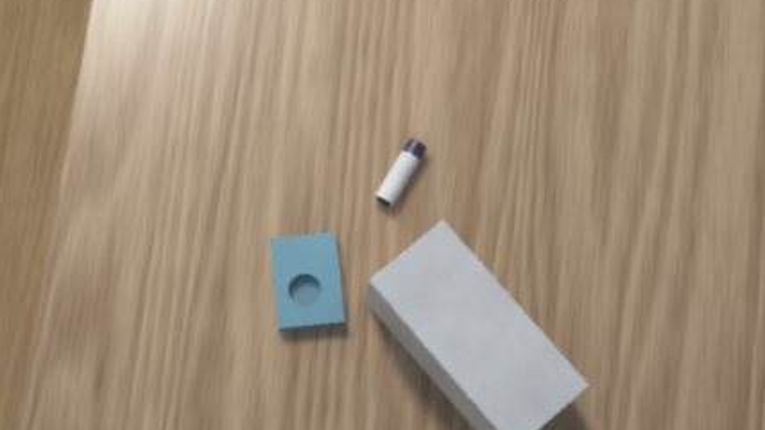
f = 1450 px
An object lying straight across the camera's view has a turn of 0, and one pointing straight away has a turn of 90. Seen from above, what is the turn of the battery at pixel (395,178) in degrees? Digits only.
60

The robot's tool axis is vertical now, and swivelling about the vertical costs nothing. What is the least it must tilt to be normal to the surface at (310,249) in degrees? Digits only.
0

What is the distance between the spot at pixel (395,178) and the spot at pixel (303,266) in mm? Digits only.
90

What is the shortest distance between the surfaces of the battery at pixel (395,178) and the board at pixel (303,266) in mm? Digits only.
39

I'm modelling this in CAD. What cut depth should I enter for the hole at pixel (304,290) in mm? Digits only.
8

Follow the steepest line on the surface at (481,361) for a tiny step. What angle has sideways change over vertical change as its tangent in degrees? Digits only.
90

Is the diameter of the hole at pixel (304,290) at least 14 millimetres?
Yep.

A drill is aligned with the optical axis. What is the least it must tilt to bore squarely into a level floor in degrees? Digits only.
15

